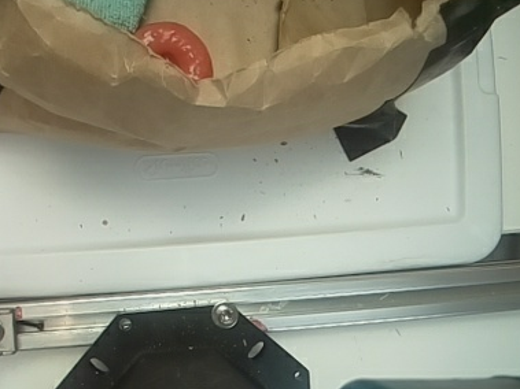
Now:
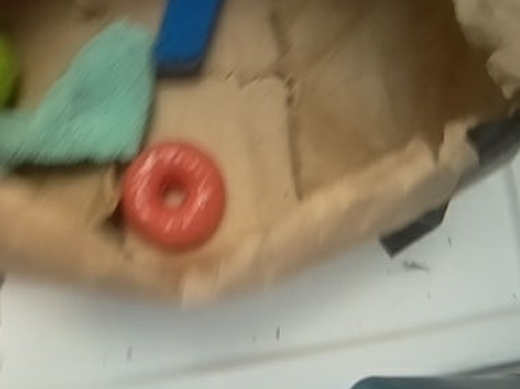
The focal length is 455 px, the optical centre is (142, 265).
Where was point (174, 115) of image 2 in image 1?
[171, 3]
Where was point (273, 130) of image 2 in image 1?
[262, 29]
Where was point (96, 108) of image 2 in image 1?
out of view
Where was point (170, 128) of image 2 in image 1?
[167, 14]
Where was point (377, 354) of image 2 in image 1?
[327, 243]
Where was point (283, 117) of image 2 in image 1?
[272, 19]
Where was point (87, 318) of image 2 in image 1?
[68, 184]
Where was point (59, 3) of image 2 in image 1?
out of view
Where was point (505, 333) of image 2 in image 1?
[438, 239]
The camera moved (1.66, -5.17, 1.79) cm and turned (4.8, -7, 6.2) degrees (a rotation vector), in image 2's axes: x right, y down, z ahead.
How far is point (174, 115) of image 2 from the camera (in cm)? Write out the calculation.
In image 1: (171, 3)
Lens distortion: too large to triangulate
Depth by eye ≈ 24.7 cm
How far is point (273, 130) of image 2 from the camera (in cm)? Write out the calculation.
In image 1: (262, 29)
Lens distortion: too large to triangulate
Depth by eye ≈ 24.3 cm
